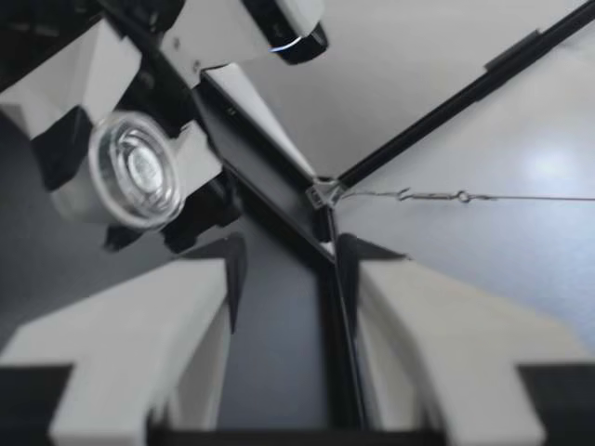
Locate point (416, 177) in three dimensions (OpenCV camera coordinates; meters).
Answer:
(0.144, -0.065, 0.707)

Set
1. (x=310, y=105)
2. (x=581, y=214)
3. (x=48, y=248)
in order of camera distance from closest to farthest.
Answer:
(x=48, y=248), (x=581, y=214), (x=310, y=105)

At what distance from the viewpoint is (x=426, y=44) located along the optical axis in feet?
2.34

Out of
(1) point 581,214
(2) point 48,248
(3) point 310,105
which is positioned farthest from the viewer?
(3) point 310,105

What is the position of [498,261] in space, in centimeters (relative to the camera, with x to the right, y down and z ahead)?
(20.2, 2.9, 58.8)

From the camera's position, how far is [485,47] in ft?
2.31

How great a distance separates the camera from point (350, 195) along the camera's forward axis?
751 mm

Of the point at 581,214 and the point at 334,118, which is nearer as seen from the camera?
the point at 581,214

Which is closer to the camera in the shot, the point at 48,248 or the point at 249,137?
the point at 48,248

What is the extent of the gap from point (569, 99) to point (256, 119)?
0.35 meters

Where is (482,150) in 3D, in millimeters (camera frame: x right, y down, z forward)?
(213, -92, 674)

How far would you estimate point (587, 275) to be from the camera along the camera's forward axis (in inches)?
21.07

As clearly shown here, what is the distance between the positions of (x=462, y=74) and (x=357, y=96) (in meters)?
0.13

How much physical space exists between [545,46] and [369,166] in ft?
0.80

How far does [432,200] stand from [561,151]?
0.14 m

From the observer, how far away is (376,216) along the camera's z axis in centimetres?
70.8

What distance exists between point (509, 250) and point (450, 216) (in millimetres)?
82

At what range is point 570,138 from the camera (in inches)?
24.52

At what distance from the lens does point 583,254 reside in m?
0.55

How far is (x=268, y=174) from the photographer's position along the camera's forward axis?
66.9cm

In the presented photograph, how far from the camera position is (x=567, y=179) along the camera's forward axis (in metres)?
0.60

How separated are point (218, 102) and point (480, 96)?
1.030 feet
